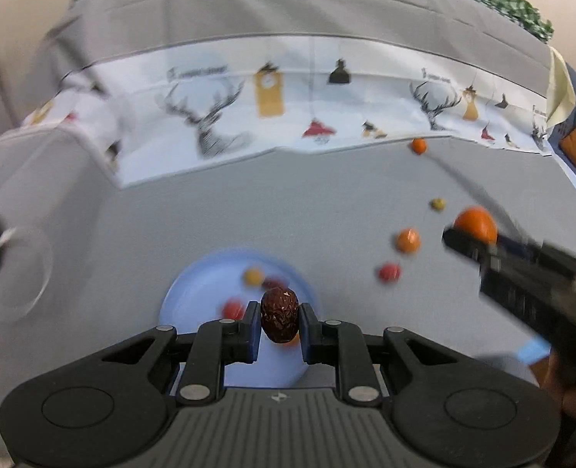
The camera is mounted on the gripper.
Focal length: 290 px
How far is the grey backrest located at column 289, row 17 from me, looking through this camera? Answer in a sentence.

It's roughly 48.5 cm from the lens.

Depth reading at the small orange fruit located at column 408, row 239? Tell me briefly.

Close to 42.5 cm.

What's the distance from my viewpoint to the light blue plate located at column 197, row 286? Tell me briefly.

Roughly 36.4 cm from the viewpoint.

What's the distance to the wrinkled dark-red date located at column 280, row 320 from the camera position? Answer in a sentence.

The camera is 13.7 cm from the wrinkled dark-red date located at column 280, row 320.

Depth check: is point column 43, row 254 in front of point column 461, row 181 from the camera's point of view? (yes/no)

Yes.

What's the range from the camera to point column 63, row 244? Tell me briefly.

Roughly 29.2 cm.

